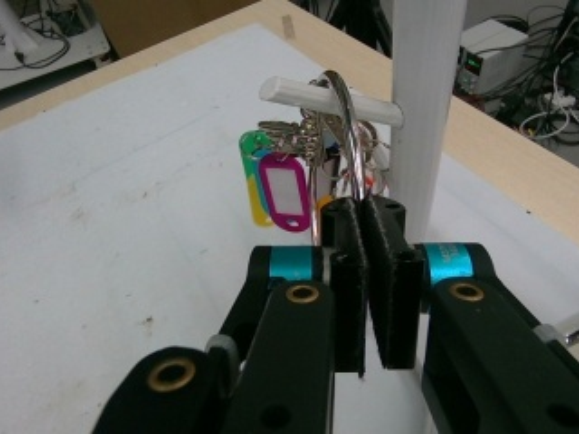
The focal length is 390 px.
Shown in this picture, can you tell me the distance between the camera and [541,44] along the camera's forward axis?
56.71 inches

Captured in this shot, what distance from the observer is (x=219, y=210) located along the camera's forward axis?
11.86 inches

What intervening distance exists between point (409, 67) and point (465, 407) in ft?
0.30

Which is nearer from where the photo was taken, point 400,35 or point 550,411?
point 550,411

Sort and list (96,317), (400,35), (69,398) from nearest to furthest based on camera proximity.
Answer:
(400,35) < (69,398) < (96,317)

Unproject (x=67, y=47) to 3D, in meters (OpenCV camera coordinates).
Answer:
(-0.983, -0.755, 1.816)

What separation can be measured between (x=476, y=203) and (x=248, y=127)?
0.20 m

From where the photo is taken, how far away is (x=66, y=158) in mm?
378

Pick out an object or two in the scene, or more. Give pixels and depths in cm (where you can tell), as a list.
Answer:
- white post (426, 100): 12.0 cm
- coloured tags (270, 185)
- little white peg (315, 96): 9.0 cm
- big metal key ring (344, 136)

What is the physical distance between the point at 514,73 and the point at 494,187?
1308mm

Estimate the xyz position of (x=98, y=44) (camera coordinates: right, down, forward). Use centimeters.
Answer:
(-84.3, -76.8, 180.0)

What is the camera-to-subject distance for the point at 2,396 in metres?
0.24

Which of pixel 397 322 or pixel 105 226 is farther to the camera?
pixel 105 226

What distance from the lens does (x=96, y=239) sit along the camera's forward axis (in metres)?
0.31

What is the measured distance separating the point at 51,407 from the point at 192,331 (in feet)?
0.28

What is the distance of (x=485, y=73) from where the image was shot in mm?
1248

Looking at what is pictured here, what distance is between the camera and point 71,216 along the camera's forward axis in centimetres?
32.9

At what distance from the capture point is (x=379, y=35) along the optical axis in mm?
1314
